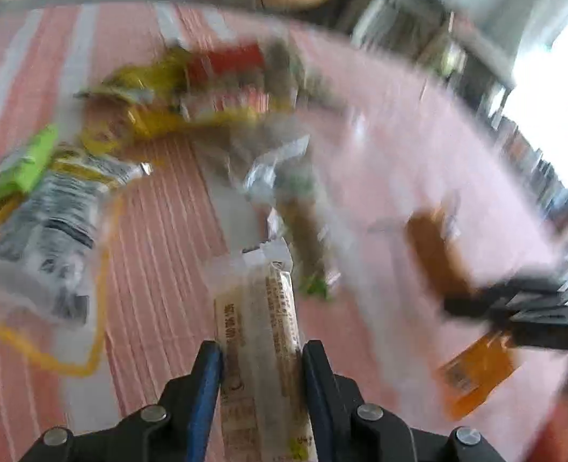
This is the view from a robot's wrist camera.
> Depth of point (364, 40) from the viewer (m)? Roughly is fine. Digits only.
2.20
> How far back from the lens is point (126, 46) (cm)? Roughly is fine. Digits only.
30
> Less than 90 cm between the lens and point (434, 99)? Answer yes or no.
yes
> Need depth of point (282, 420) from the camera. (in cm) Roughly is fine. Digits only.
9
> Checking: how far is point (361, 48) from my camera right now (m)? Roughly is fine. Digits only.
0.59
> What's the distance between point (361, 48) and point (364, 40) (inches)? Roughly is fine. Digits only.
79
